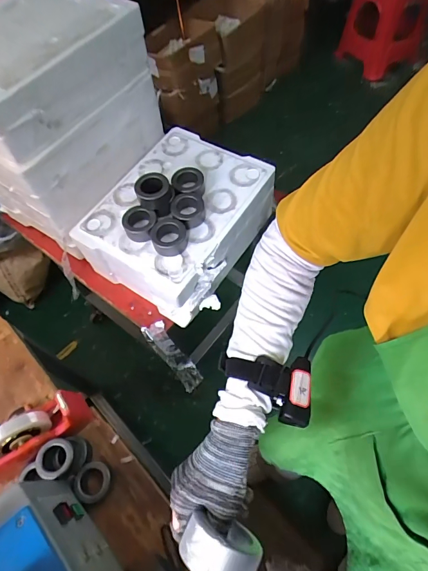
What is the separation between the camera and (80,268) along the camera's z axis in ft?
2.915

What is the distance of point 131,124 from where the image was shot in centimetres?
80.8

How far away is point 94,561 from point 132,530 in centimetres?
12.7

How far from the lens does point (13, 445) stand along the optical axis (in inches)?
26.28

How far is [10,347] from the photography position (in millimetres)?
848

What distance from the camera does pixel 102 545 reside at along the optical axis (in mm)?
592

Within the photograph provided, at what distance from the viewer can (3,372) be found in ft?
2.701

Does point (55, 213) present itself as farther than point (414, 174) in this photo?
Yes

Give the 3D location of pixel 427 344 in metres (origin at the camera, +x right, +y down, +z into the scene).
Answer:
(0.158, 0.044, 0.270)

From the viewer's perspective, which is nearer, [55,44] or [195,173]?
[55,44]

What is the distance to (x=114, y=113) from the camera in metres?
0.761

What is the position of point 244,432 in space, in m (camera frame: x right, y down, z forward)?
(0.029, 0.141, 0.350)

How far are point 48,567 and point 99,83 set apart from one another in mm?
821

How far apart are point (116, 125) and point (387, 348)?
27.91 inches

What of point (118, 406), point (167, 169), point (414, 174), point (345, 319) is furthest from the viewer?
point (118, 406)

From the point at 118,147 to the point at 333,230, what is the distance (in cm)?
63.5

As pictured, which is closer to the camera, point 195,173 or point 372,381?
point 372,381

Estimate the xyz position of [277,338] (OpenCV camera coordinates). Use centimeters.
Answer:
(6.6, 5.6, 38.2)

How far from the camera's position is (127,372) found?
4.543 ft

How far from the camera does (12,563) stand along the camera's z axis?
491mm

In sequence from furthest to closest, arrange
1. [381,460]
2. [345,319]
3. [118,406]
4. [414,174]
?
[118,406], [345,319], [381,460], [414,174]

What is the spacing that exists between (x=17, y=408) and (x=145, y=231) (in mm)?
475

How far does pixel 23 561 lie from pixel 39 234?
696mm
